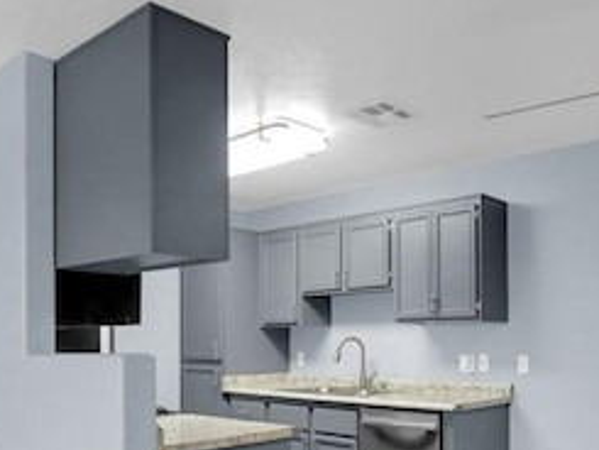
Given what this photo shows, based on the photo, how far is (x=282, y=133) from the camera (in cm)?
373

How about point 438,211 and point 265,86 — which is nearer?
point 265,86

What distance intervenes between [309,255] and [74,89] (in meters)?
2.63

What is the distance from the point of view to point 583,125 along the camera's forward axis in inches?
140

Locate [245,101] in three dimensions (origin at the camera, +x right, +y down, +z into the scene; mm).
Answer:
(-213, -556, 3441)

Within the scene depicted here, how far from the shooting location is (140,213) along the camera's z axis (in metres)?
2.45

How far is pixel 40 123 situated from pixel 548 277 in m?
2.75

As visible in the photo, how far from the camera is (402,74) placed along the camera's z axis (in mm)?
3031

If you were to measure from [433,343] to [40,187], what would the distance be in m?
2.67

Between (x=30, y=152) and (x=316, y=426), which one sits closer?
(x=30, y=152)

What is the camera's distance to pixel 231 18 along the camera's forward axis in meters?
2.60

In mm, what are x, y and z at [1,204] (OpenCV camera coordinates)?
(-1163, -47, 3069)

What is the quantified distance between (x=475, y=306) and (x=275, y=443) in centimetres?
177

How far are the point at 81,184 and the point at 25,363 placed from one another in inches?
28.3

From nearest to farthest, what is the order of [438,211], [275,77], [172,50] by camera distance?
[172,50] → [275,77] → [438,211]

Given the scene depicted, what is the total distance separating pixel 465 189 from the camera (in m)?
4.48

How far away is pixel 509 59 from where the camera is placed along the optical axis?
281 centimetres

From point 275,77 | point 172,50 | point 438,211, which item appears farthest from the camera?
point 438,211

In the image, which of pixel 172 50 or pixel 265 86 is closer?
pixel 172 50

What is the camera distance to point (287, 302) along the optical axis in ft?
17.6

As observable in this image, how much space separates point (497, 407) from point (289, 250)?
85.3 inches

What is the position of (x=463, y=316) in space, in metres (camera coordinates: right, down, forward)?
(1.03, 0.57, 4.02)

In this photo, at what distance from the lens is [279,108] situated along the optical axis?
139 inches
